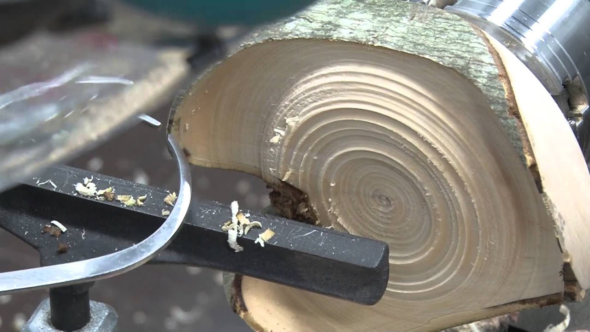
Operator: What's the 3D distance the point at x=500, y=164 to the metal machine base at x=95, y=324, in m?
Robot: 0.234 meters
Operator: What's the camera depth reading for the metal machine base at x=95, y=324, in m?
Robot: 0.492 meters
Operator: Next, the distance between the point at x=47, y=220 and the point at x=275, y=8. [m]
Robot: 0.258 meters
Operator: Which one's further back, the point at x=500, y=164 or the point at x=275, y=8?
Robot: The point at x=500, y=164
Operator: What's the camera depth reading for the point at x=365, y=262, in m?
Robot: 0.477 meters
